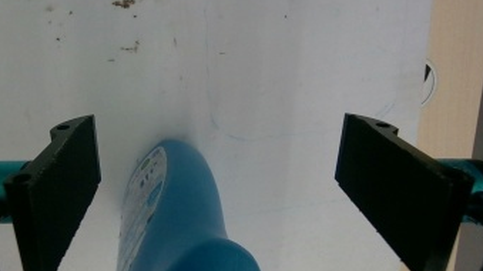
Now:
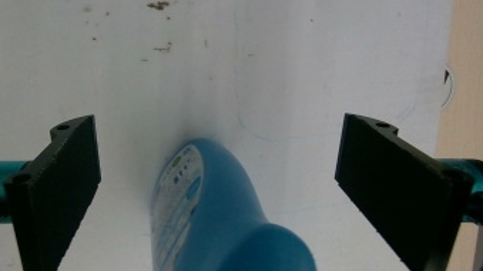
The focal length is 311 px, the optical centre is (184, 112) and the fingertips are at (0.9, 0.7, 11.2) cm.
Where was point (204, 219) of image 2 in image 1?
[157, 229]
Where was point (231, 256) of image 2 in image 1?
out of view
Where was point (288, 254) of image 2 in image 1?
[231, 270]
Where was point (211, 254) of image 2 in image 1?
[156, 269]
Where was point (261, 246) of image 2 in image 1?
[203, 262]
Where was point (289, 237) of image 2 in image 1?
[235, 252]
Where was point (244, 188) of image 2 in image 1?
[205, 194]
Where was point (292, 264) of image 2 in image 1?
out of view
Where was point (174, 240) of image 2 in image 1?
[132, 248]
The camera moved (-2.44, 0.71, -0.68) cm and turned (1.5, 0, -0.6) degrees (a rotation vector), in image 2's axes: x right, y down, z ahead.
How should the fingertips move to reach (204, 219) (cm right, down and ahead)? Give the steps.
Match in image 1: (157, 229)
Lens distortion: small
With the camera's turn undone = (157, 229) rotated by (-1.5, 0, 0.6) degrees = (155, 238)
Parallax in x = 155 - 204 = -49 px
Pixels from centre = 155 - 184 = -29 px
Depth = (focal length * move right - pixels from centre * move ahead) / parallax = (311 * (-2.44) - (-29) * (-0.68)) / (-49) = (-758.84 - 19.72) / (-49) = -778.56 / (-49) = 15.9 cm
Right of the camera = (x - centre x) * depth / focal length = (204 - 184) * 15.9 / 311 = 1.0 cm
Down from the camera = (y - centre y) * depth / focal length = (219 - 112) * 15.9 / 311 = 5.5 cm
Offset = (right, down, depth) - fingertips = (1.0, 5.5, 15.9) - (0.9, 0.7, 11.2) = (0.1, 4.8, 4.7) cm
Between the fingers? no
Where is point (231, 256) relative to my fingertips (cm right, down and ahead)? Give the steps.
Match in image 1: out of view, so can't triangulate
Depth: about 12.3 cm
Right of the camera = (x - centre x) * depth / focal length = (231 - 184) * 12.3 / 311 = 1.9 cm
Down from the camera = (y - centre y) * depth / focal length = (256 - 112) * 12.3 / 311 = 5.7 cm
Offset = (right, down, depth) - fingertips = (1.9, 5.7, 12.3) - (0.9, 0.7, 11.2) = (1.0, 5.0, 1.1) cm
Between the fingers? no
